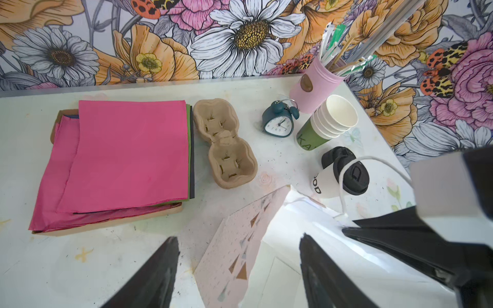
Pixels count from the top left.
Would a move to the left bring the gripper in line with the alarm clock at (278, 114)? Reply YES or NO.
NO
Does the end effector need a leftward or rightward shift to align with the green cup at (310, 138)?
Right
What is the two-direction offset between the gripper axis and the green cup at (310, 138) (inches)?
Right 7.8 inches / down 4.0 inches
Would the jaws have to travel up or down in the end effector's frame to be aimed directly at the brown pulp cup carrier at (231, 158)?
Down
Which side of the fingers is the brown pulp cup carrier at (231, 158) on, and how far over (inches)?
Left 0.7 inches
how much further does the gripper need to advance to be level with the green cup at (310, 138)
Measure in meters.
0.371 meters
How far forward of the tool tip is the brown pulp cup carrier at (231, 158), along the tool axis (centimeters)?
31.4 centimeters
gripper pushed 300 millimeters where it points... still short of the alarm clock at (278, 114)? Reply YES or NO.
YES
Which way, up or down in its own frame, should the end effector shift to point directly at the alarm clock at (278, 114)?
Down
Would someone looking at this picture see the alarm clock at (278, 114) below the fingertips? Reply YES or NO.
NO
